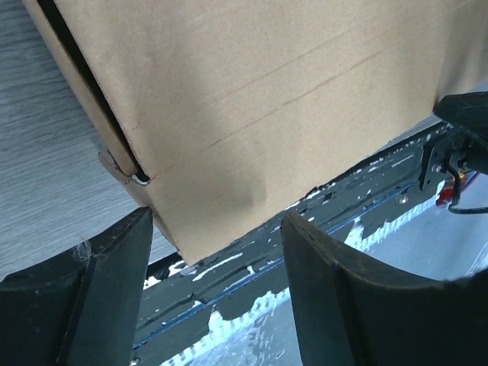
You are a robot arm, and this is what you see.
Query: What's the spacing between the jaw tips and the box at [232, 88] (inches)? No need to be exact.
Result: 2 in
